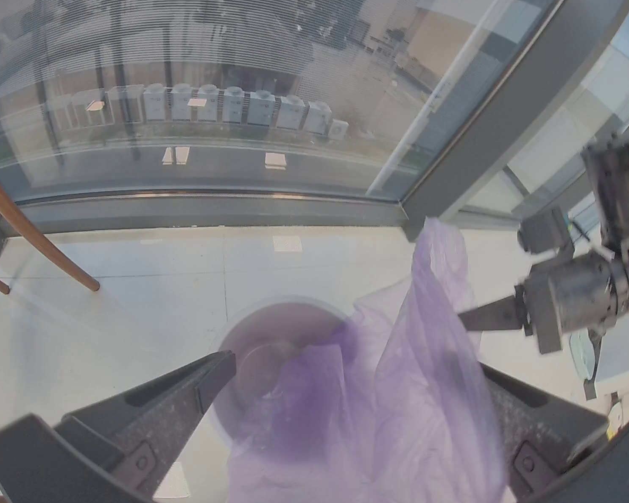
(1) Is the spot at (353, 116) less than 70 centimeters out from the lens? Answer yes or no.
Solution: Yes.
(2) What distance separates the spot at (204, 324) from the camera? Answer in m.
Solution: About 0.448 meters.
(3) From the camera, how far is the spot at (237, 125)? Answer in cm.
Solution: About 43.2 centimeters.
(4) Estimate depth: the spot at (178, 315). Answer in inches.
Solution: About 17.3 inches.
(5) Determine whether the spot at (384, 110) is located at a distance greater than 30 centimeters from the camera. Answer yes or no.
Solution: Yes.
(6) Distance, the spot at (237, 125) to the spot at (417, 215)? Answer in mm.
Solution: About 635 millimeters.
